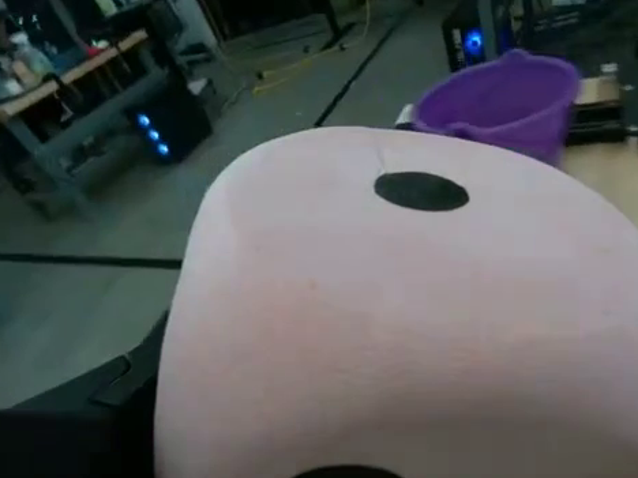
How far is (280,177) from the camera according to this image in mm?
78

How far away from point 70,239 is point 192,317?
344.6 cm

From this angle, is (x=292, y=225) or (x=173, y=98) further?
(x=173, y=98)

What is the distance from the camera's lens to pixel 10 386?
205.8cm

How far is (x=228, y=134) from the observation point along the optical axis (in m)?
3.61

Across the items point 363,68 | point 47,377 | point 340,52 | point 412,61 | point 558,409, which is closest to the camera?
point 558,409

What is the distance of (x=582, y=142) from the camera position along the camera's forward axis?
0.53 m

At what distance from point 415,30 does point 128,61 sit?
2397 mm

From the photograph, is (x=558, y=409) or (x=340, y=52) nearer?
(x=558, y=409)

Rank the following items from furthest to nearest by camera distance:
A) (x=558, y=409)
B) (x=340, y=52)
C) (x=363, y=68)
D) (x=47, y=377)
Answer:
1. (x=340, y=52)
2. (x=363, y=68)
3. (x=47, y=377)
4. (x=558, y=409)

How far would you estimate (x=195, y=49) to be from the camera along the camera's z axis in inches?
189.71

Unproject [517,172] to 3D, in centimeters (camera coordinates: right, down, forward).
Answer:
(4.0, -1.4, 8.6)

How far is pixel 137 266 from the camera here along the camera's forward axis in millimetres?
2469

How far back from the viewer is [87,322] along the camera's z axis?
2.23 metres

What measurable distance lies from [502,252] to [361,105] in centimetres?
310.5

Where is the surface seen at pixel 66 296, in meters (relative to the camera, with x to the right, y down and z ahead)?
(-1.348, 0.308, 2.497)

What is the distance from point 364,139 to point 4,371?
102.27 inches

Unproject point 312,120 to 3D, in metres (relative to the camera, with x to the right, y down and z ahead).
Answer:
(-0.036, -0.849, 3.193)

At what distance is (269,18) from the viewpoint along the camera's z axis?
514.2cm

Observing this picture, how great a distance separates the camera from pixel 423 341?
5.3 centimetres

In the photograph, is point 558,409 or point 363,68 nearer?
point 558,409

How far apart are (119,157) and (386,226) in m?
4.26

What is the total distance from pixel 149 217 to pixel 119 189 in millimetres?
738
